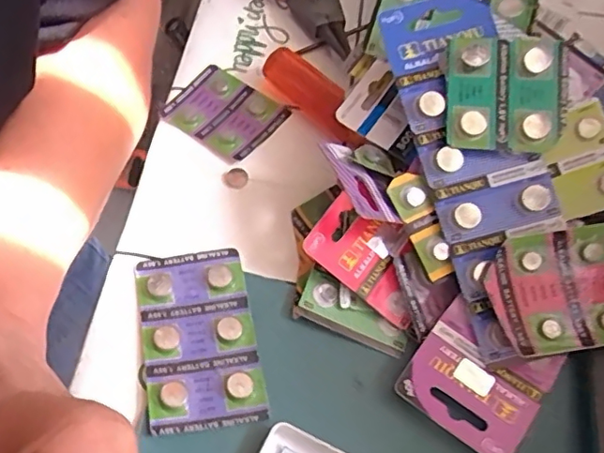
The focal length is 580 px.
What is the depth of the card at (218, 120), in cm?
32.6
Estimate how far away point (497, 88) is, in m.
0.244
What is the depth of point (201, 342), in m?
0.254
